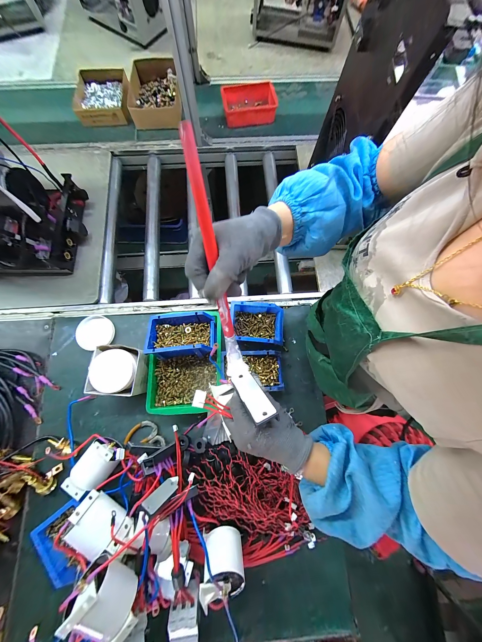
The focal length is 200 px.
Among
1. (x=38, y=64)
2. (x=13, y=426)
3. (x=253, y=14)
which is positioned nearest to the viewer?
(x=13, y=426)

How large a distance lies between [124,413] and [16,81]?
128.8 centimetres

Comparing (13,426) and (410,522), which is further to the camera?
(13,426)

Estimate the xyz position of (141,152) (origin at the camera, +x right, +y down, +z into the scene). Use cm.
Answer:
(-36.6, -62.0, 75.0)

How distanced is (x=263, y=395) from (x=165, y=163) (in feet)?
3.061

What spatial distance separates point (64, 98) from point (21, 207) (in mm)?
592

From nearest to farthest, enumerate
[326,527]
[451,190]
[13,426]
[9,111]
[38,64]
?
[451,190] < [326,527] < [13,426] < [9,111] < [38,64]

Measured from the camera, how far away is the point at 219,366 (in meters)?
0.508

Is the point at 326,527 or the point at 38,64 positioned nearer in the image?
the point at 326,527

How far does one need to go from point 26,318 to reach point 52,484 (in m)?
0.462

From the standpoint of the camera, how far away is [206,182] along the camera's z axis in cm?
89.7

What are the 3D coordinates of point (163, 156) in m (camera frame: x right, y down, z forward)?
(-0.290, -0.615, 0.764)

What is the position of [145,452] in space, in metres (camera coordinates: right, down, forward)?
(-0.223, 0.309, 0.480)

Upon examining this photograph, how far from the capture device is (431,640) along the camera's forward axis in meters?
1.058

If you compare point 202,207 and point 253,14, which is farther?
point 253,14

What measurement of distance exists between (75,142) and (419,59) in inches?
39.04

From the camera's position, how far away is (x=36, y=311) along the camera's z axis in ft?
2.035

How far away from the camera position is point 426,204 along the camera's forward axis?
194 mm

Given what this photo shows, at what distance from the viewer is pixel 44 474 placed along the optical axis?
0.495 meters

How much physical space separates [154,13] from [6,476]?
60.17 inches

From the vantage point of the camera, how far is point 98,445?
18.20 inches

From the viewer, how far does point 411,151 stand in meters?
0.261

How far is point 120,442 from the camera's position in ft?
1.740
